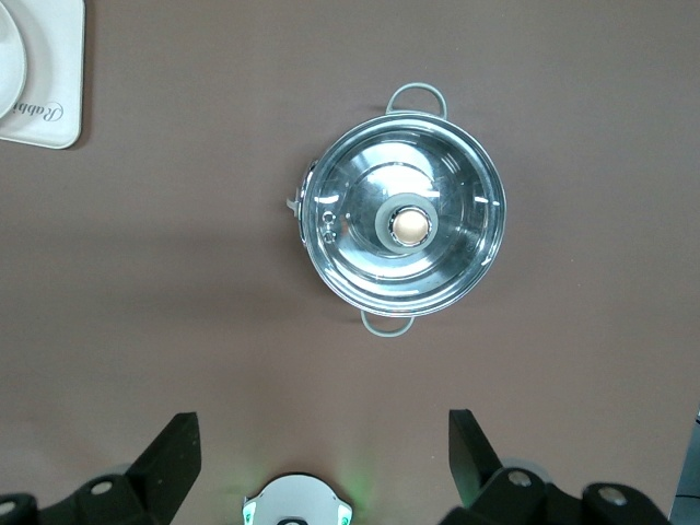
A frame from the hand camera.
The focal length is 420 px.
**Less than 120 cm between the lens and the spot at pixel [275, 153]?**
Yes.

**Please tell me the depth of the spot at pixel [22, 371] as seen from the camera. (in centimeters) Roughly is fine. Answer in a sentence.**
Along the camera's viewing axis, the spot at pixel [22, 371] is 67 cm out.

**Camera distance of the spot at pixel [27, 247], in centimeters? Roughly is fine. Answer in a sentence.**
The spot at pixel [27, 247] appears at a camera distance of 63 cm.

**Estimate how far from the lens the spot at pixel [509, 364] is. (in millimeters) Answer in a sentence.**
The z-distance from the camera to the spot at pixel [509, 364] is 684 mm.

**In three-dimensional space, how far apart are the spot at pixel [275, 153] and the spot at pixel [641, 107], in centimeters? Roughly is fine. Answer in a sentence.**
Between the spot at pixel [275, 153] and the spot at pixel [641, 107], the distance is 52 cm.

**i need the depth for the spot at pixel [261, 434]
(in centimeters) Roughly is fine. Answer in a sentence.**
The estimated depth of the spot at pixel [261, 434] from the camera is 70 cm.

